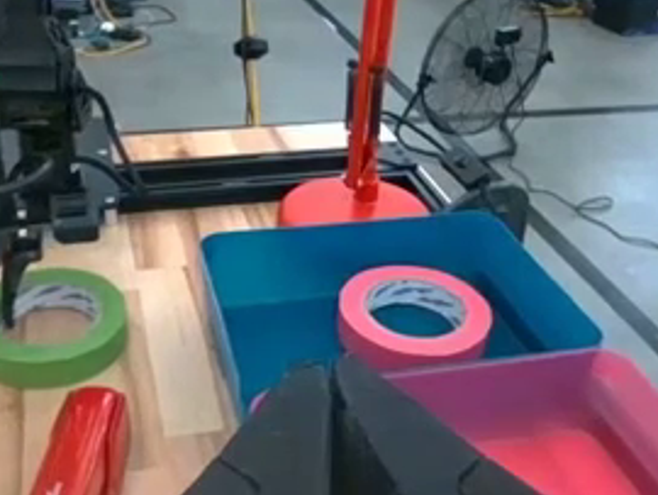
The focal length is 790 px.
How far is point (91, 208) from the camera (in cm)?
57.6
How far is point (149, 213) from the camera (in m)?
0.782
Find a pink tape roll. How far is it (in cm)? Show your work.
Position in the image: (388, 286)
Edges: (339, 318), (491, 318)
Size in the image = 491 - 339 = 152 px
True size: about 11.7 cm
Distance from the camera = focal length * true size / size in the image = 790 * 11.7 / 152 = 60.8 cm
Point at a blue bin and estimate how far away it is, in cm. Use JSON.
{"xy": [279, 271], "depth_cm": 65.2}
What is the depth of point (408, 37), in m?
3.829
